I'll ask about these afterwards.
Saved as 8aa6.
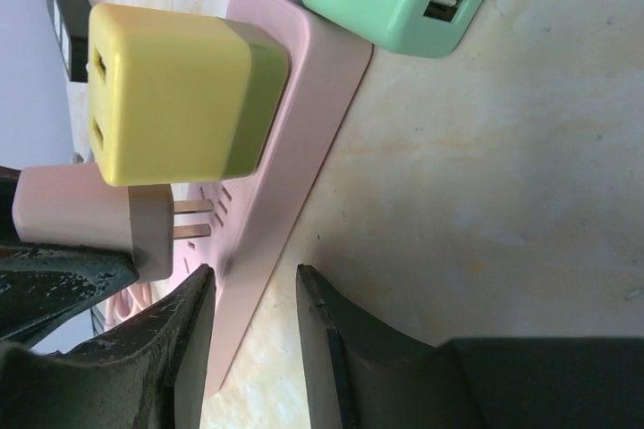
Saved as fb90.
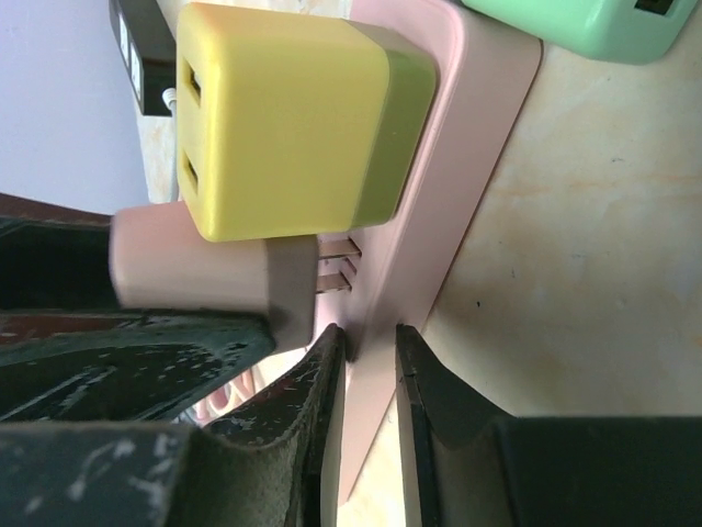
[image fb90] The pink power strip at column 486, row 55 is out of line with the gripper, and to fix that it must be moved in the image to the left.
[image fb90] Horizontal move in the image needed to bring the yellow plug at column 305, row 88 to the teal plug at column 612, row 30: right.
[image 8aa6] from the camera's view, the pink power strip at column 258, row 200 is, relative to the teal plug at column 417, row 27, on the left.
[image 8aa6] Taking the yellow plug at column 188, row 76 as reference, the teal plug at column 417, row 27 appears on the right side in the photo.
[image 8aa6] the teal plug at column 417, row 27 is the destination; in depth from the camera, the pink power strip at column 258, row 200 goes closer
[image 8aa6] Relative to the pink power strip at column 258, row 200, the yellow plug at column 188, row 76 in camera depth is closer.
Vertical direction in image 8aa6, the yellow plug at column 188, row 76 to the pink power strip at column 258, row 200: down.
